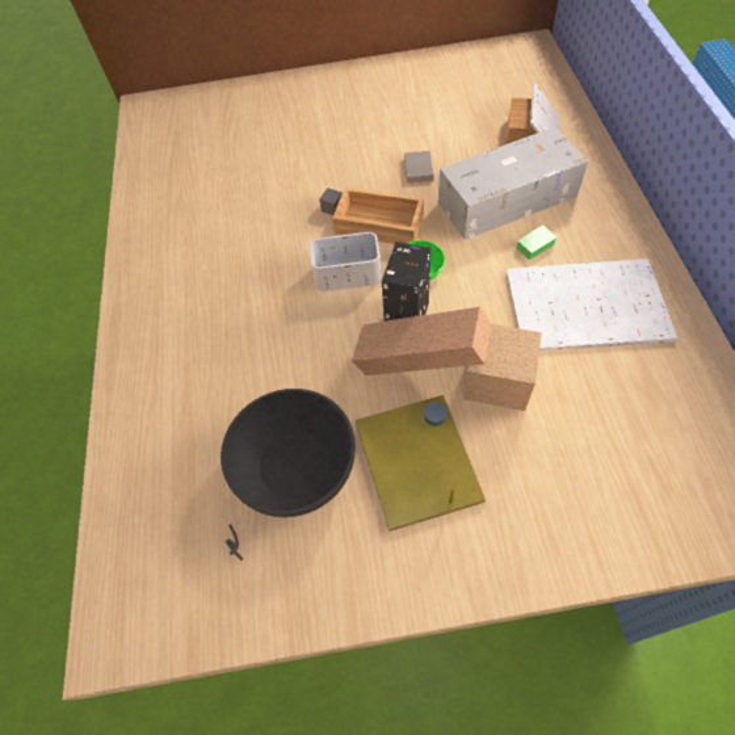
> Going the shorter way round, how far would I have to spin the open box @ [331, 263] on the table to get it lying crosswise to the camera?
about 6 degrees
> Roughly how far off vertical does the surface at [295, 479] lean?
about 90 degrees
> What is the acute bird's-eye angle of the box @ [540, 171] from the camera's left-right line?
about 24 degrees
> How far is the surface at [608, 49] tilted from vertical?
about 0 degrees
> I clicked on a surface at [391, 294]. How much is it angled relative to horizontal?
about 90 degrees
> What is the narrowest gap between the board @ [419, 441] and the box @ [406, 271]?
about 10.5cm
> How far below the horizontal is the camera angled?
about 59 degrees
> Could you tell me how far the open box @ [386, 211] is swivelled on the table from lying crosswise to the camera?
about 15 degrees
